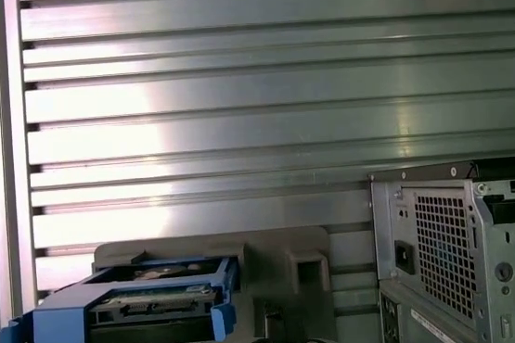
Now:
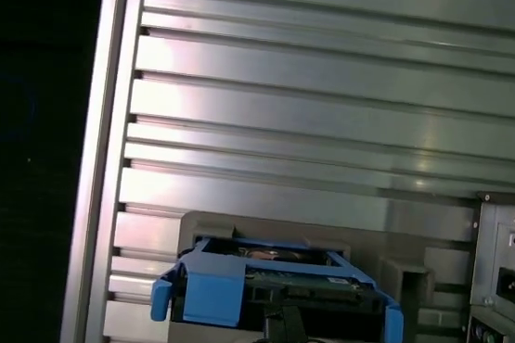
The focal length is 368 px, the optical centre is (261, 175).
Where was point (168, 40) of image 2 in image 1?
[53, 90]
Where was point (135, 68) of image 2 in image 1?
[26, 122]
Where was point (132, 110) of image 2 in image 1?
[31, 162]
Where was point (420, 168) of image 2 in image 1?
[313, 161]
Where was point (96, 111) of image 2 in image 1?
out of view
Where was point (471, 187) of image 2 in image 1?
[365, 170]
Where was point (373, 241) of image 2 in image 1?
[277, 238]
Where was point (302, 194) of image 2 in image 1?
[204, 207]
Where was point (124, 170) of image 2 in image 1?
[35, 217]
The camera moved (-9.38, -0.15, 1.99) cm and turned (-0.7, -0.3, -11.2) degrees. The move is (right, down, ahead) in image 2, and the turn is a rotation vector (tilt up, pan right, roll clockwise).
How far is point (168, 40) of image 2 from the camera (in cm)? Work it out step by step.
Same point in image 1: (53, 90)
Lens distortion: small
Corrected for the turn = (53, 90) rotated by (0.7, 0.3, 11.2) degrees = (76, 47)
Parallax in x = 76 - 168 = -92 px
Pixels from centre = 76 - 261 = -185 px
Depth = (focal length * move right - pixels from centre * move ahead) / parallax = (368 * (-9.38) - (-185) * 1.99) / (-92) = (-3451.84 - (-368.15)) / (-92) = -3083.69 / (-92) = 33.5 cm
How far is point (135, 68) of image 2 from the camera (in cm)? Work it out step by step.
Same point in image 1: (26, 122)
Lens distortion: small
Corrected for the turn = (26, 122) rotated by (0.7, 0.3, 11.2) degrees = (43, 73)
Parallax in x = 43 - 135 = -92 px
Pixels from centre = 43 - 261 = -218 px
Depth = (focal length * move right - pixels from centre * move ahead) / parallax = (368 * (-9.38) - (-218) * 1.99) / (-92) = (-3451.84 - (-433.82)) / (-92) = -3018.02 / (-92) = 32.8 cm
